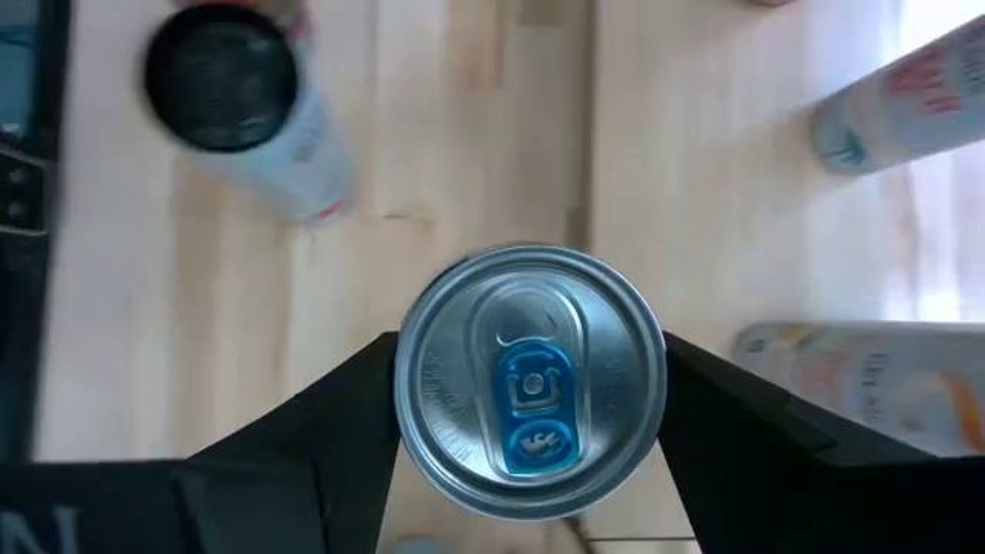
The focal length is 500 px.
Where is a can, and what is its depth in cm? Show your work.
Pixel: (531, 362)
Edges: (530, 245), (530, 519)
Size in pixels = 519 - 245 = 274 px
Actual size: about 5.2 cm
Distance from the camera = focal length * actual size / size in pixels = 500 * 5.2 / 274 = 9.5 cm
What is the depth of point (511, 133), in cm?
34.3
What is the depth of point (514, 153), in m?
0.342
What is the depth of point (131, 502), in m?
0.036
